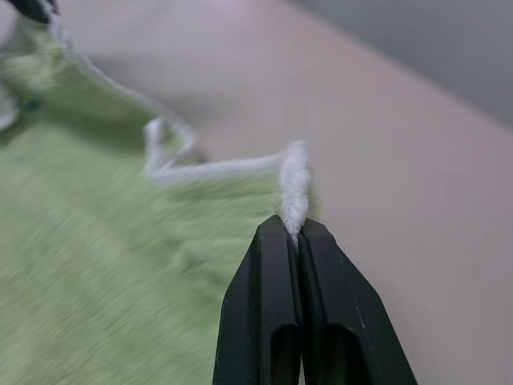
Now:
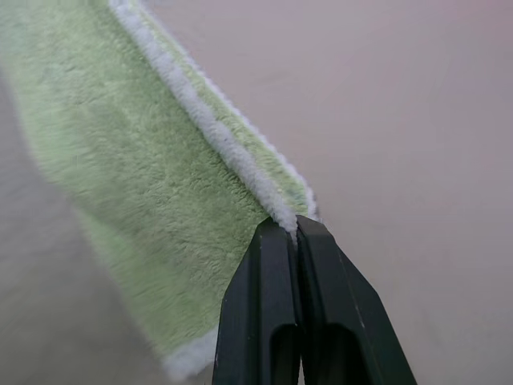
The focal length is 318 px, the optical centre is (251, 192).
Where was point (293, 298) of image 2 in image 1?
on the gripper
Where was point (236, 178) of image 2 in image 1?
moved
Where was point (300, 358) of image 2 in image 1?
on the gripper
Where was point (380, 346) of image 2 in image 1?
on the gripper
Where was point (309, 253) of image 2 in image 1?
on the gripper
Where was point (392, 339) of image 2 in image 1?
on the gripper
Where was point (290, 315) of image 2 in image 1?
on the gripper
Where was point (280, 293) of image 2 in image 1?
on the gripper
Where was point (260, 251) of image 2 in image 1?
on the gripper
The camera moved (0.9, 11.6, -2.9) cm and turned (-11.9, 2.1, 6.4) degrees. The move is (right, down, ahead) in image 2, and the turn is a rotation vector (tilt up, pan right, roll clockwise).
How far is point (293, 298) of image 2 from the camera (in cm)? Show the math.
Same point in image 1: it moves with the camera, so can't triangulate
Estimated depth ≈ 6.5 cm
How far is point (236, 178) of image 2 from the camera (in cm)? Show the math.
Same point in image 1: it moved, so can't triangulate
Estimated depth ≈ 9.9 cm
